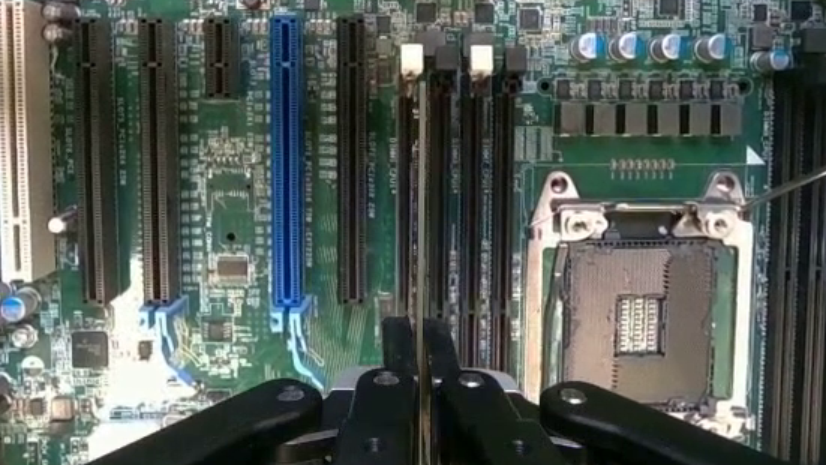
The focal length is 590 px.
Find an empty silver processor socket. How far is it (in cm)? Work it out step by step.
Pixel: (639, 312)
Opposite edges: (527, 284), (751, 289)
Span in the image = √((751 - 527)² + (289 - 284)²) = 224 px
Physical span ≈ 7.6 cm
Distance = focal length · physical span / span in the image = 590 · 7.6 / 224 = 20.0 cm
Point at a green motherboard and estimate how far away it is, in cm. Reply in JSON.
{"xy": [236, 224], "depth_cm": 19.3}
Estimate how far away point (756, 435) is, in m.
0.20
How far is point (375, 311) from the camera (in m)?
0.20
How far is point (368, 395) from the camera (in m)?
0.10
